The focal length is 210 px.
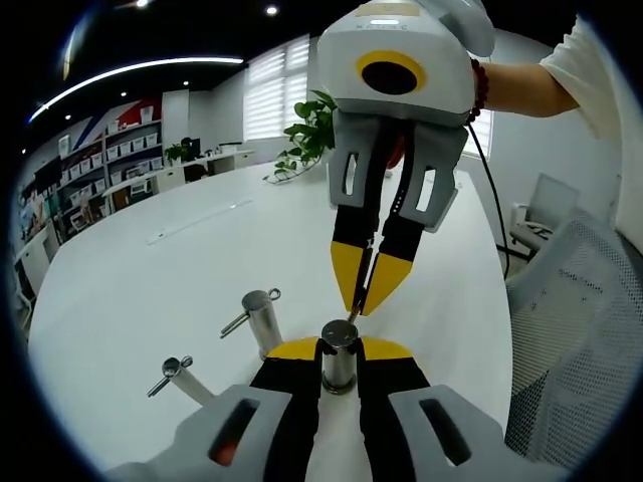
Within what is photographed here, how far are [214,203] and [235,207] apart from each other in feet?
0.320

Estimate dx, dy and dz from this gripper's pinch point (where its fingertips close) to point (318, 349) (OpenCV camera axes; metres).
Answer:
(-0.012, -0.006, -0.018)

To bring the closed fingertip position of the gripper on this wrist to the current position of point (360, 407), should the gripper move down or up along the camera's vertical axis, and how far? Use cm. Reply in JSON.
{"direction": "down", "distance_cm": 5.6}

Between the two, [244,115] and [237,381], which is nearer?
[237,381]

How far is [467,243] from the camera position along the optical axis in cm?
33.9

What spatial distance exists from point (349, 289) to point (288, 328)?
8.7 cm

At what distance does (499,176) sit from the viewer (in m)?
1.693

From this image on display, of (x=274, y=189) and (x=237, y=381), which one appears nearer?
(x=237, y=381)

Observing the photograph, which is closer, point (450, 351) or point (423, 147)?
point (423, 147)

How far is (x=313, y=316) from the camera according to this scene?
0.195 meters

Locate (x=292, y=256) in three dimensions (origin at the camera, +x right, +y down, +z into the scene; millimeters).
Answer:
(-60, 16, 289)

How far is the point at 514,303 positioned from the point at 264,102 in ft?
13.672

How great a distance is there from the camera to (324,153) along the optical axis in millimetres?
739

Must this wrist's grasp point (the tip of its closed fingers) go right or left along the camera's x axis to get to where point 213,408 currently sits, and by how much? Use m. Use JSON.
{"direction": "left", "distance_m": 0.042}

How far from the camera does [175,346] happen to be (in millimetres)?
140

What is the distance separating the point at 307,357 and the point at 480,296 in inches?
9.18

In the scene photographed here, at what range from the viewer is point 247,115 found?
3.386m

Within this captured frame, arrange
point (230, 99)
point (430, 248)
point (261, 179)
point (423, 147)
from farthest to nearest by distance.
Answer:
point (230, 99)
point (261, 179)
point (430, 248)
point (423, 147)

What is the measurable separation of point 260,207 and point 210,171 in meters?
3.733

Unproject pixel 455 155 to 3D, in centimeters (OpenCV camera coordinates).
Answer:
(6.6, -4.9, 9.6)

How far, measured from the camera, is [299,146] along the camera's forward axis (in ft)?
2.353

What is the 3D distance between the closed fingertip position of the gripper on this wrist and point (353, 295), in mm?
31

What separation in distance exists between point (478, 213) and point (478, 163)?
187.0cm

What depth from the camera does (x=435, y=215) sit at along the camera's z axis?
0.348 ft

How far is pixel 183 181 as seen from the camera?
216.4cm

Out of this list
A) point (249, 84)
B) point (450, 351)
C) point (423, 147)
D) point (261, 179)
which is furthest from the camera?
point (249, 84)

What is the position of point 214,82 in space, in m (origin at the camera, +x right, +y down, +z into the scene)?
(-2.994, -3.984, 3.412)
